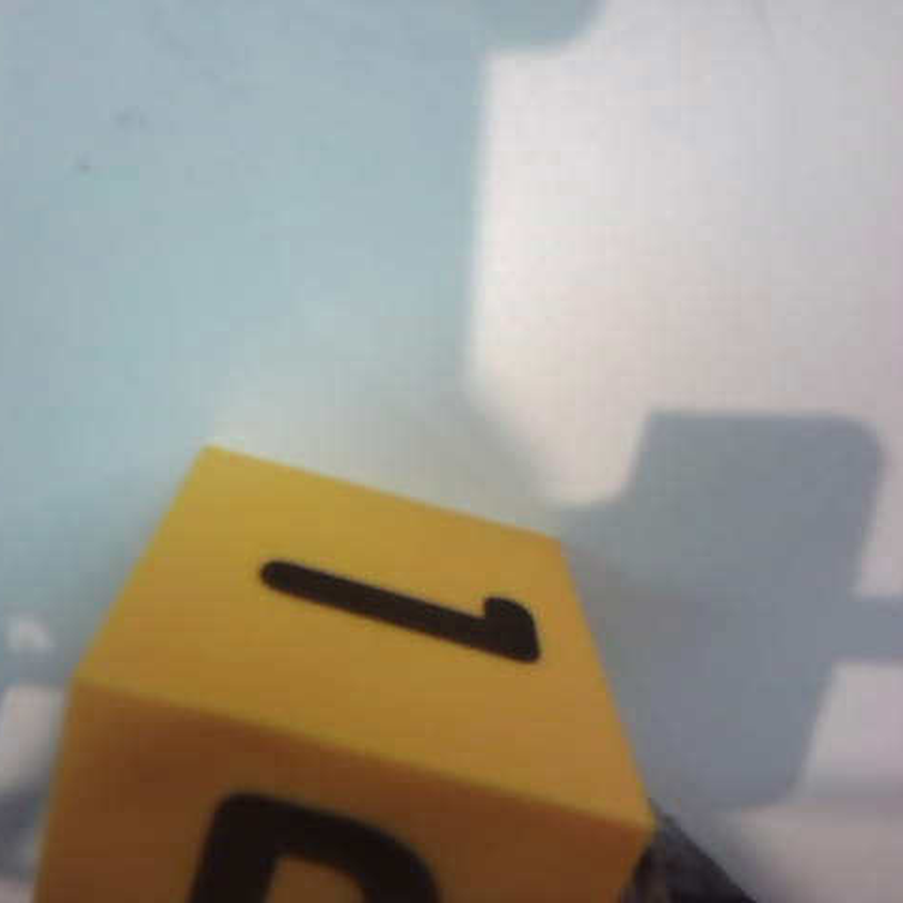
Q1. TCP to the yellow block located at <313, 719>, side/vertical/depth components, in millimeters? Tell me briefly.
A1. 8mm to the right, 23mm up and 11mm back.

